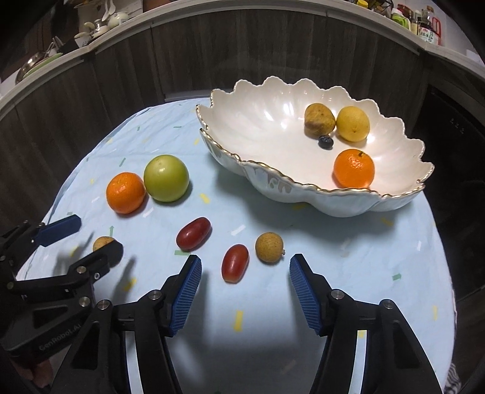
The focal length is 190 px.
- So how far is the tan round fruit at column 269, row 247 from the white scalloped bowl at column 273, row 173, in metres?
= 0.056
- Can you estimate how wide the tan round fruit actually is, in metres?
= 0.021
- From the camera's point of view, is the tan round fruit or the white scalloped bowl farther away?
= tan round fruit
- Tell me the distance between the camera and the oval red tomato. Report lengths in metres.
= 0.128
